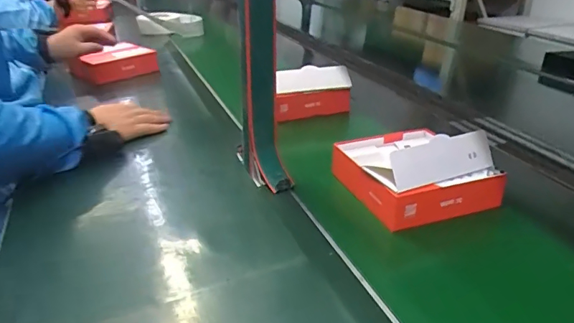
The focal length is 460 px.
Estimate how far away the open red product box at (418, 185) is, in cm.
69.4
